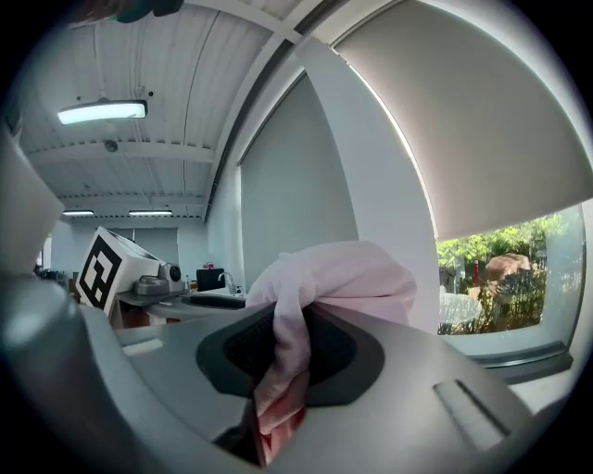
The camera is separated from the point at (313, 134) by 75.8 cm.
When the point at (209, 260) and the point at (353, 230) are compared by distance to the camera, the closer is the point at (353, 230).
In the comparison between the point at (232, 241) and the point at (188, 180), the closer to the camera is the point at (232, 241).
Measured from the camera, the point at (291, 195) is 93.7 cm away.
